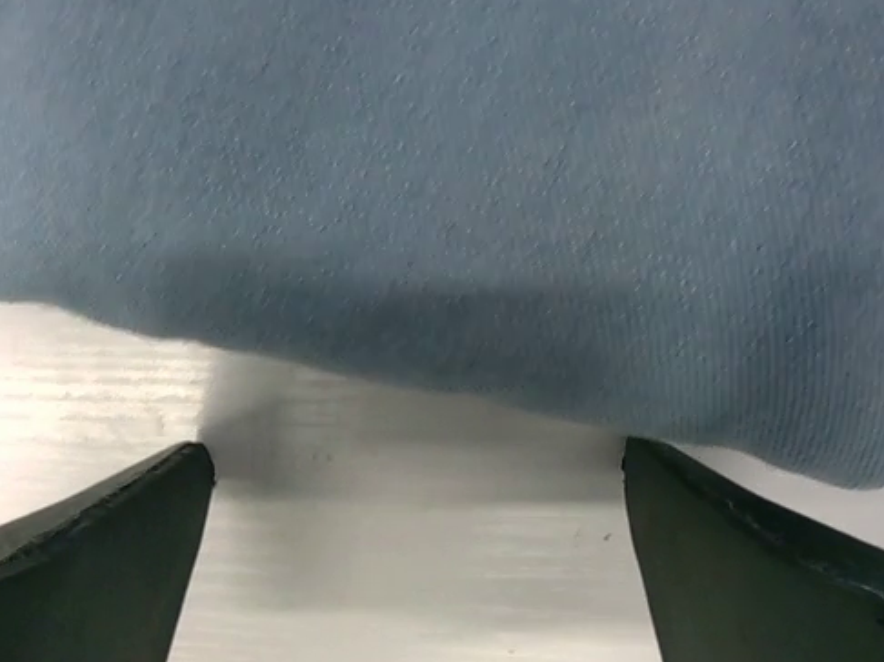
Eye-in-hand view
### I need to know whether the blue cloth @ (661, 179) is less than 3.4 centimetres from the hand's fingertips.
no

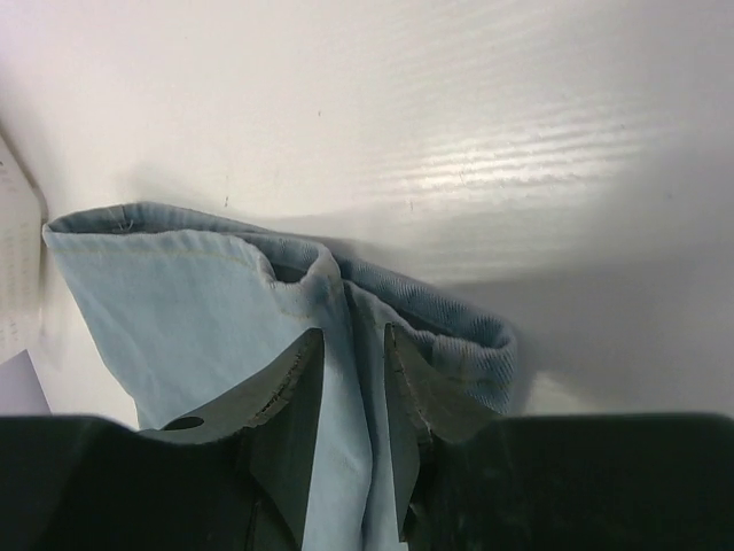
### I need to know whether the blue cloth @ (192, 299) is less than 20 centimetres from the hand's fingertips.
yes

